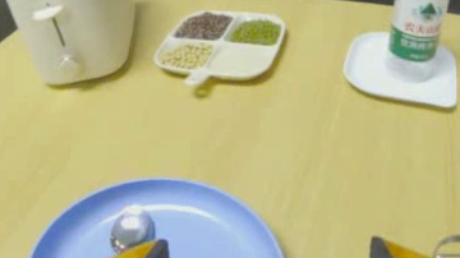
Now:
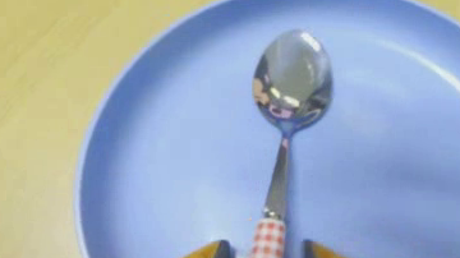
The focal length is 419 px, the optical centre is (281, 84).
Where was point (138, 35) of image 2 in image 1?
[54, 219]
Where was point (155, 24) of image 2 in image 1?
[63, 212]
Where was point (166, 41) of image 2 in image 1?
[64, 224]
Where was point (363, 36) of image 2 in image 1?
[175, 205]
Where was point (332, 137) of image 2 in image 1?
out of view
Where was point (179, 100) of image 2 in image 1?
[77, 255]
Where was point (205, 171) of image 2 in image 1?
out of view
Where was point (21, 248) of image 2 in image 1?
out of view
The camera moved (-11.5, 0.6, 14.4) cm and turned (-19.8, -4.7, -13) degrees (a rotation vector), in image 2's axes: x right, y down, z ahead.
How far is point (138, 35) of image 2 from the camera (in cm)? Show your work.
Same point in image 1: (54, 219)
Lens distortion: too large to triangulate
Depth ≈ 22.1 cm
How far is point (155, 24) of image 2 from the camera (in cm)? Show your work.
Same point in image 1: (63, 212)
Lens distortion: too large to triangulate
Depth ≈ 22.6 cm
